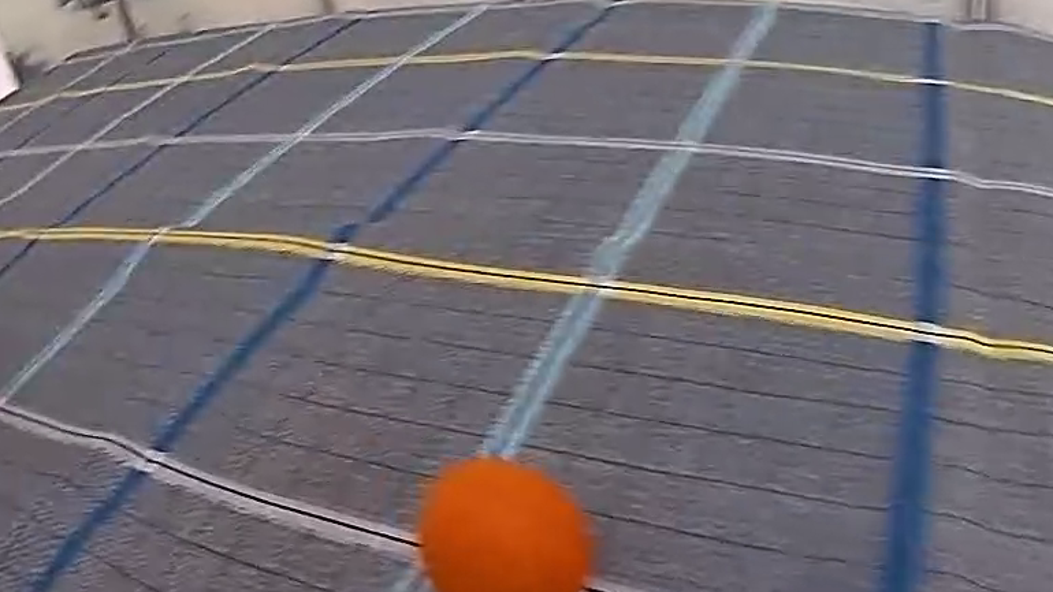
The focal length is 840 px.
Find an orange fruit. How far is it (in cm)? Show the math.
Pixel: (506, 546)
Edges: (420, 513), (585, 579)
Apparent span = √((585 - 420)² + (579 - 513)²) = 178 px
Physical span ≈ 3.5 cm
Depth = focal length · physical span / apparent span = 840 · 3.5 / 178 = 16.5 cm
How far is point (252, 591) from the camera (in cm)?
19.1
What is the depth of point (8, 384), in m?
0.277
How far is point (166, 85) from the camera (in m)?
0.550
